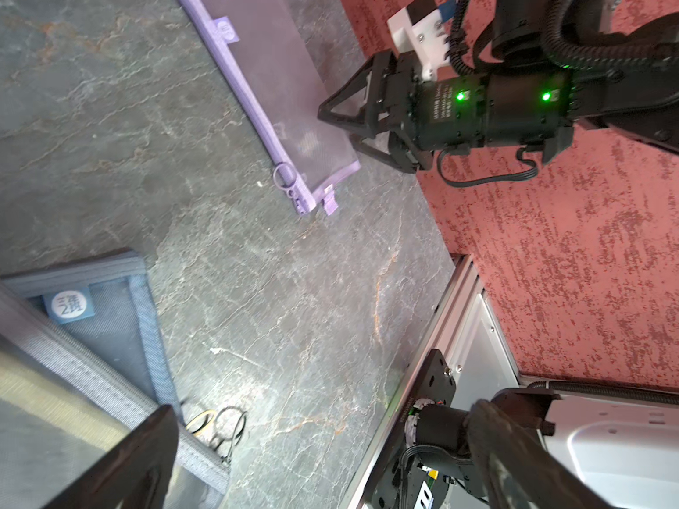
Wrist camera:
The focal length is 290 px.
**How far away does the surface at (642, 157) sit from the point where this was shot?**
Close to 0.377 meters.

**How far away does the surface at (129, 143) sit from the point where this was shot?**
Close to 0.199 meters.

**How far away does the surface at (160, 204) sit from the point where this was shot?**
Close to 0.208 meters.

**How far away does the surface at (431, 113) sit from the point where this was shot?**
Close to 0.252 meters.

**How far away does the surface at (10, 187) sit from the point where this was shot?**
Close to 0.155 meters.

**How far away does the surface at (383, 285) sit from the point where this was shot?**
Close to 0.374 meters.

